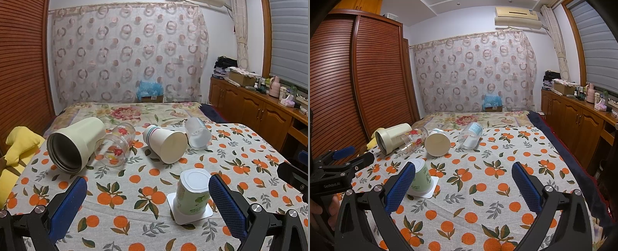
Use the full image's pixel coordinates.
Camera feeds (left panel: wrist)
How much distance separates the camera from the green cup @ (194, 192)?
17.0 cm

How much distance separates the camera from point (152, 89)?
213.5 cm

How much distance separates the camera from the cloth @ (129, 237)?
16.2 cm

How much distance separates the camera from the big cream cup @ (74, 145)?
23.3 cm

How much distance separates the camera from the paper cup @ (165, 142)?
28.8 cm

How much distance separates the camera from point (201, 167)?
30.2 cm

